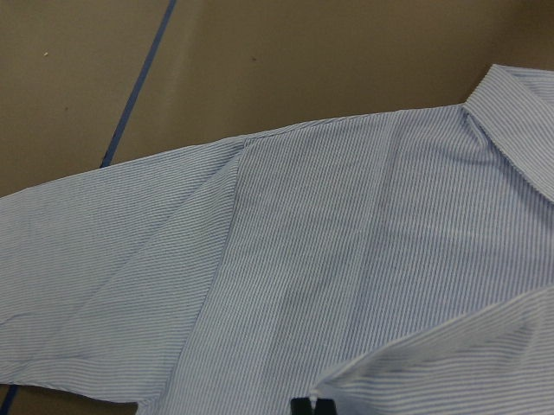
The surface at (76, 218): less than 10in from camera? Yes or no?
No
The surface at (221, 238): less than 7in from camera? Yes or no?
No
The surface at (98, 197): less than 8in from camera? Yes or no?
No
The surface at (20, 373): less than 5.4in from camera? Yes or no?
No
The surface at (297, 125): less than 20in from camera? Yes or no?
Yes
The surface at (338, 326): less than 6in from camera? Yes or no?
No
